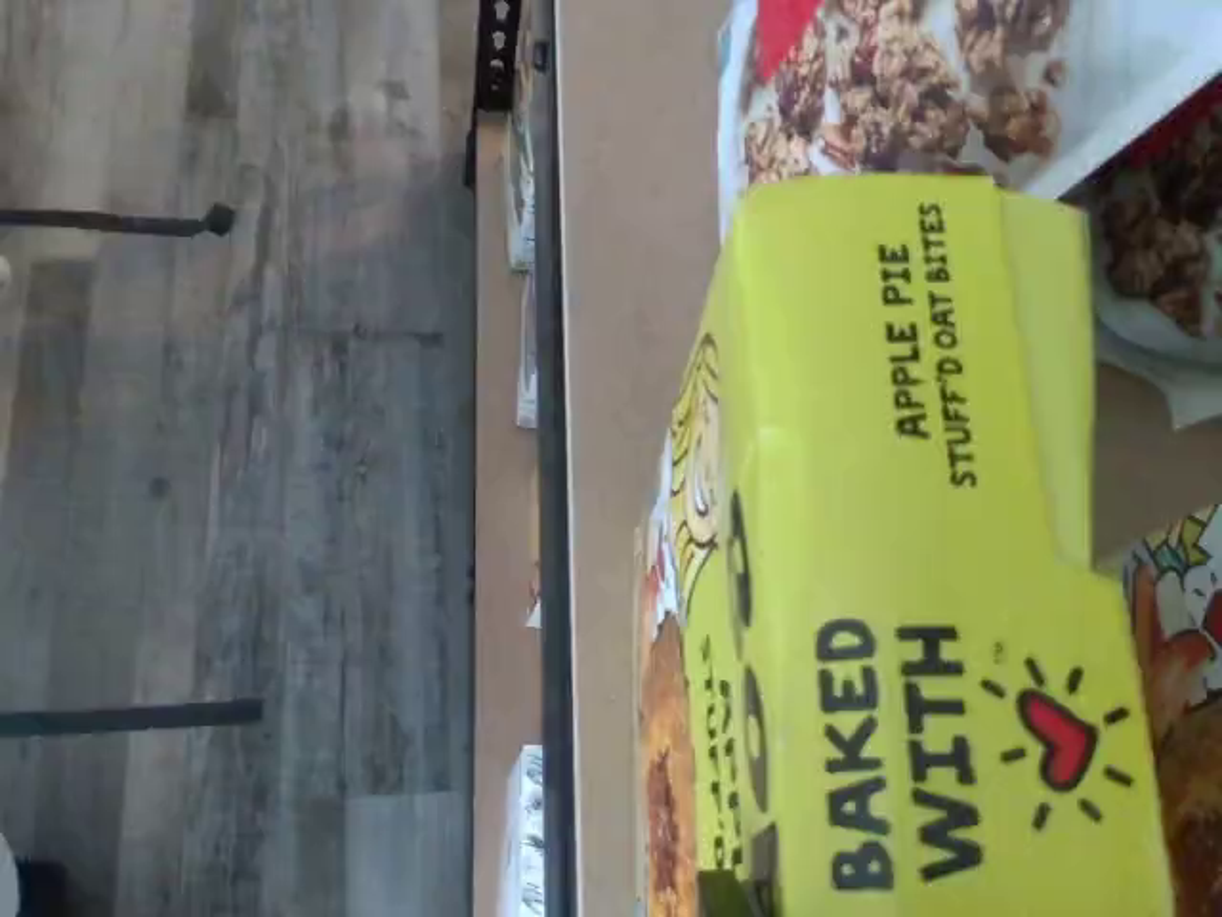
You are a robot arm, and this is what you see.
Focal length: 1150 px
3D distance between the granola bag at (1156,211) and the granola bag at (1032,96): 10 cm.
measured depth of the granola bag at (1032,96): 22 cm.
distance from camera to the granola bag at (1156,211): 30 cm.
